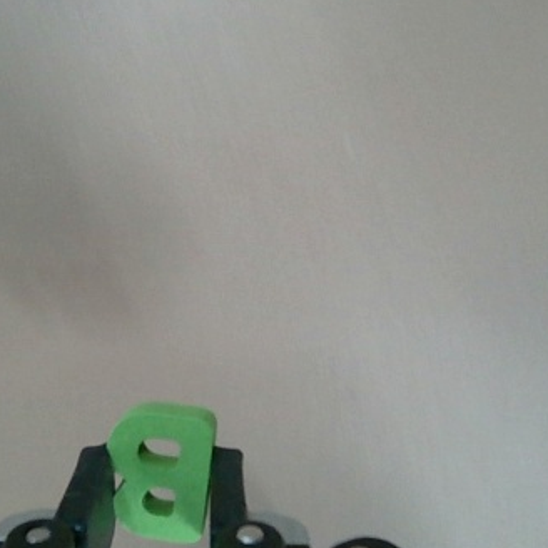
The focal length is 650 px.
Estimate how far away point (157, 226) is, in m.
0.246
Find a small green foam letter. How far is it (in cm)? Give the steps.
Pixel: (167, 458)
Opposite edges: (149, 536), (165, 403)
Size in the image = √((165 − 149)² + (536 − 403)²) = 134 px
Real size ≈ 3.3 cm
Distance = focal length × real size / size in the image = 650 × 3.3 / 134 = 16.0 cm
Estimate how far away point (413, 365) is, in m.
0.249
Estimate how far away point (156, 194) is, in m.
0.244
